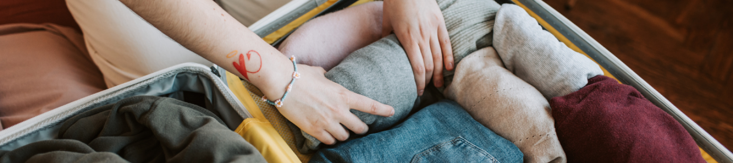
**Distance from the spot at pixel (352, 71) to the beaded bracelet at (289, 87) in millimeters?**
87mm

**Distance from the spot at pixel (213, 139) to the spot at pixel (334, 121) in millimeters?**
170mm

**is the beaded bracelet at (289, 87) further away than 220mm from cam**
yes

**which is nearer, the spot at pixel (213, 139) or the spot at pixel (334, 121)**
the spot at pixel (213, 139)

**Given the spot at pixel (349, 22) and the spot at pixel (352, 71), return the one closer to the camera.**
the spot at pixel (352, 71)

